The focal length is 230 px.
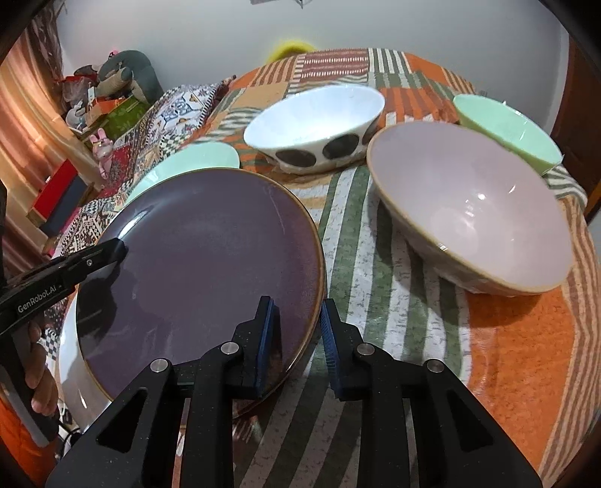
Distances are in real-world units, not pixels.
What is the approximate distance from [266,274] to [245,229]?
0.039m

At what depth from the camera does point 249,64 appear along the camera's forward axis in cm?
105.2

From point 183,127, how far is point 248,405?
65.5 centimetres

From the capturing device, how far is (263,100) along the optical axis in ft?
1.520

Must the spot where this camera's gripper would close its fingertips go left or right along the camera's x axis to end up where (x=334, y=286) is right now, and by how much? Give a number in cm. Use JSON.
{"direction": "right", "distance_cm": 2.3}

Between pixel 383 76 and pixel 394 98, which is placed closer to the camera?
pixel 394 98

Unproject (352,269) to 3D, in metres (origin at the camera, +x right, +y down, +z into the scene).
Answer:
(0.035, 0.012, 0.136)

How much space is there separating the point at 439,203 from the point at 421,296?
0.082m

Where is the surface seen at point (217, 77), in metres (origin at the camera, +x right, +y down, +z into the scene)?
(-0.487, -1.092, 1.121)

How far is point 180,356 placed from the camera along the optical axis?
12.0 cm

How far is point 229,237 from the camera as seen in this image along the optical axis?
0.161m

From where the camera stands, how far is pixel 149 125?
22.20 inches

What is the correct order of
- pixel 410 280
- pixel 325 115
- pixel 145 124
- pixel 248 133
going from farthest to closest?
1. pixel 145 124
2. pixel 325 115
3. pixel 248 133
4. pixel 410 280

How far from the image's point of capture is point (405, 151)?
0.144m

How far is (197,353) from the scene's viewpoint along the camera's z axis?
0.391ft

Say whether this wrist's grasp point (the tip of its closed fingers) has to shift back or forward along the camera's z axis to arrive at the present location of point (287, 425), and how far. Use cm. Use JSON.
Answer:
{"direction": "back", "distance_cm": 3.0}

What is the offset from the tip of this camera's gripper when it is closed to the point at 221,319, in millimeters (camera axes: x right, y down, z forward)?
(-45, 6, 2)

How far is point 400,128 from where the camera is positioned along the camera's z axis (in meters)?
0.146

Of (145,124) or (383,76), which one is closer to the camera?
(383,76)

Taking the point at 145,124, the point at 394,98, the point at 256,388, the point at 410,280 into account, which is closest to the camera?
the point at 256,388

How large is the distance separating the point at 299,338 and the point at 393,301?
58mm

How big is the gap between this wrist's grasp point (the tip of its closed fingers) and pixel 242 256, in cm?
5.3

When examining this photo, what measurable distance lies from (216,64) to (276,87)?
1015mm

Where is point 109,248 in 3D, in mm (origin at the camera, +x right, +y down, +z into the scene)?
(-150, -1, 146)

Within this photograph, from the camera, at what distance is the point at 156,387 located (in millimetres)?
53

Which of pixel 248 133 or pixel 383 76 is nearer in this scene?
pixel 248 133

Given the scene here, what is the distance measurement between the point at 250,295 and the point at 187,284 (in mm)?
50
